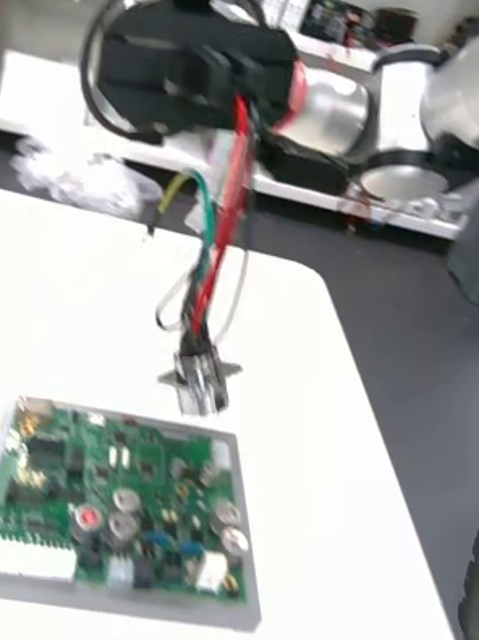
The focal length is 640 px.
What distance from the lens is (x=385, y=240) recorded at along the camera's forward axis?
11.266 feet

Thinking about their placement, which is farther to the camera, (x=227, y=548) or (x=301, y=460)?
(x=301, y=460)

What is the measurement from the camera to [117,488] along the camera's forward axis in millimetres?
474

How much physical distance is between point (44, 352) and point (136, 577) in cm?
41.4

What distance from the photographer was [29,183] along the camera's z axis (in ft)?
8.382

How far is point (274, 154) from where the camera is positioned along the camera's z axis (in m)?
3.047

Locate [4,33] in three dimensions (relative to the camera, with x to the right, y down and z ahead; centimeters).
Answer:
(-105.9, -129.1, 269.9)

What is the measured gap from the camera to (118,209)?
8.669ft

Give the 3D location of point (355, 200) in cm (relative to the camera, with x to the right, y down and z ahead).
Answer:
(57.4, -60.0, 316.6)

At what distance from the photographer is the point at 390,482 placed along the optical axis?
31.63 inches

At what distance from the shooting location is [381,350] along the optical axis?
256.6 centimetres

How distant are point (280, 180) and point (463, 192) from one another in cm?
99.8

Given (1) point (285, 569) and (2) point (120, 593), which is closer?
(2) point (120, 593)

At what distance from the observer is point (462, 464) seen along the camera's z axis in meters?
2.194

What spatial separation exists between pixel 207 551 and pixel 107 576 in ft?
0.246

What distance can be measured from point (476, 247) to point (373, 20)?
1.225m

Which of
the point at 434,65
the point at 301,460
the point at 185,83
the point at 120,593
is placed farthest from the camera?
the point at 301,460

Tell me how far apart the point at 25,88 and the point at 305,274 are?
200.1 centimetres

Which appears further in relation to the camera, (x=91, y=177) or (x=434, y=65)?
(x=91, y=177)

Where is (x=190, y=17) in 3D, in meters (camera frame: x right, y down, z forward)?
(-0.028, -0.172, 0.346)

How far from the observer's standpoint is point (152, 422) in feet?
1.784

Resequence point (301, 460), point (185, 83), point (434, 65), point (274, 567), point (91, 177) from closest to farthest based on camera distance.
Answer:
1. point (185, 83)
2. point (434, 65)
3. point (274, 567)
4. point (301, 460)
5. point (91, 177)

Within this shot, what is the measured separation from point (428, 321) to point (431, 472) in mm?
995
